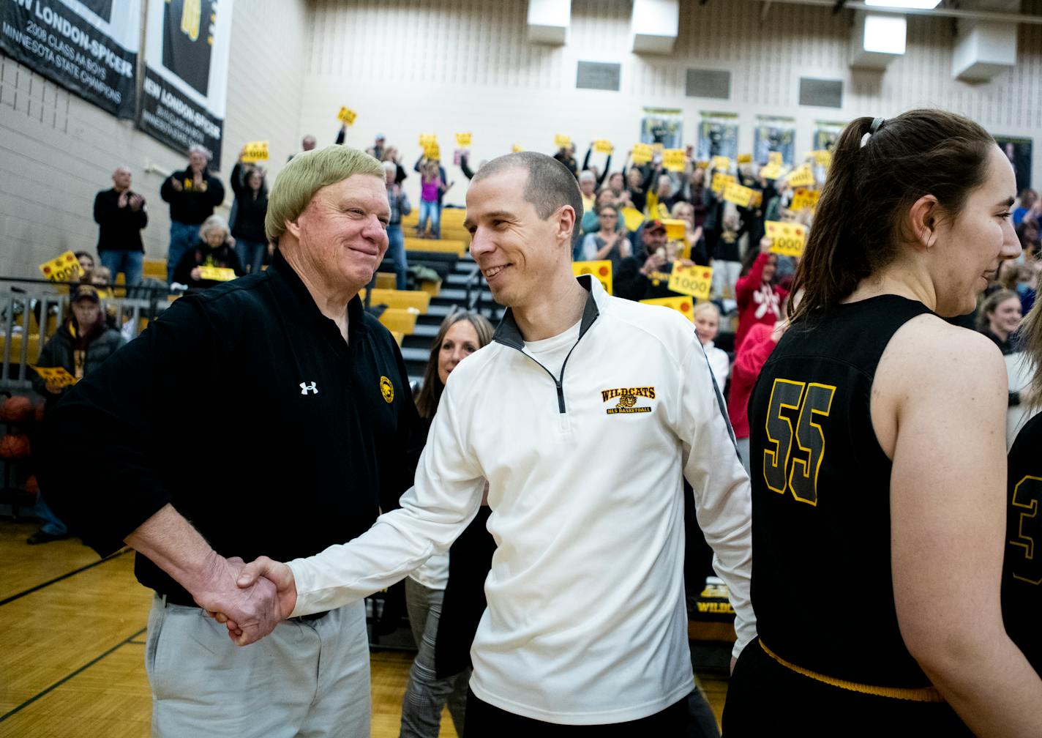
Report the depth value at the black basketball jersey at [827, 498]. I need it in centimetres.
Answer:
132.6
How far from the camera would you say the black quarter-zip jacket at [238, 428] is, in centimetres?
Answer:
172.5
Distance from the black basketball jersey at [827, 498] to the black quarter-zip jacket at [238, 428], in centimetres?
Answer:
90.9
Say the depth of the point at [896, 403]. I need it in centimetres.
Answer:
125.4
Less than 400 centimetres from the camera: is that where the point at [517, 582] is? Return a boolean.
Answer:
true
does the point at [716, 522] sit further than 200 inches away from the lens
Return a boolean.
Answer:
false
